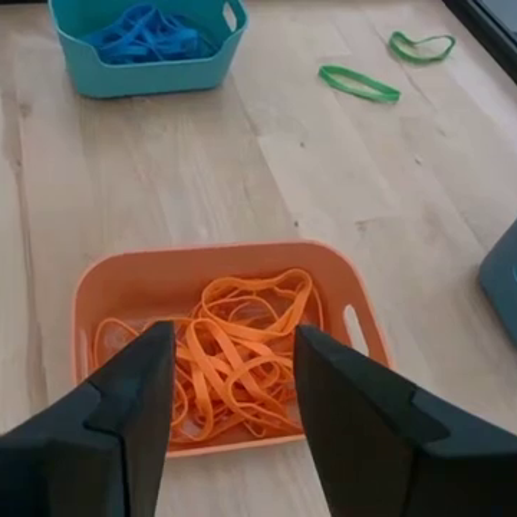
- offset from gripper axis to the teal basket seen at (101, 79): left 9 centimeters and up 6 centimeters
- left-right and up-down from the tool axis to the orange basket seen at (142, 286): left 4 centimeters and down 5 centimeters
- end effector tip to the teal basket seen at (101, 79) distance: 32 centimeters
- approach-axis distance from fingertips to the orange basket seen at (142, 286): 15 centimeters
